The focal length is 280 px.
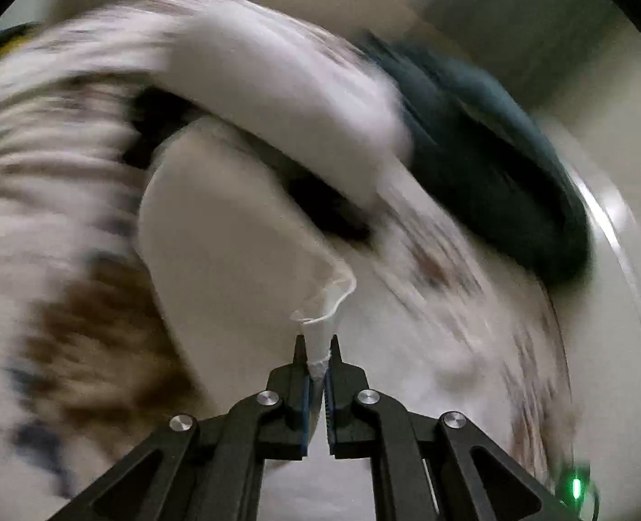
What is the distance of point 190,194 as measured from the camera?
15.7 centimetres

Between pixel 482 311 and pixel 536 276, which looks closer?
pixel 482 311

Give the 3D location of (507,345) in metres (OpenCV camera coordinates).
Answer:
(0.352, 0.156, 0.417)

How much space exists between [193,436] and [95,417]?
0.15 metres

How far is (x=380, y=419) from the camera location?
7.0 cm

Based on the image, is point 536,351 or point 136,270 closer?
point 136,270

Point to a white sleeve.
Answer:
[293,96]

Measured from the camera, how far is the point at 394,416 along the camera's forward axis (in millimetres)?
71

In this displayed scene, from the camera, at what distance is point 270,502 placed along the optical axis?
0.485 ft

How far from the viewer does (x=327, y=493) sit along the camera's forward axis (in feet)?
0.54

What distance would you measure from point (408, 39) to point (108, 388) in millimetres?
1550

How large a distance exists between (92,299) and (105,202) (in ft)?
0.32

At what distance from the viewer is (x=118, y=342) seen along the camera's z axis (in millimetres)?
162

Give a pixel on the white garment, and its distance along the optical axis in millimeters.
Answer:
(229, 251), 159 millimeters

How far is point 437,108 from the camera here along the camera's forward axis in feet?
1.66

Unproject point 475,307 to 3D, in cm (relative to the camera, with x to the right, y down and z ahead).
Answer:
(26.1, 7.8, 41.4)

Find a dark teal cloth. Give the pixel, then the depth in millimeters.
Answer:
[493, 160], 462 millimeters

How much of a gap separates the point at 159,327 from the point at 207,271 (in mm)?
75

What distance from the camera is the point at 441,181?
0.50m

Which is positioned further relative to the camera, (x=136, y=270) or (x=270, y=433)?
(x=136, y=270)
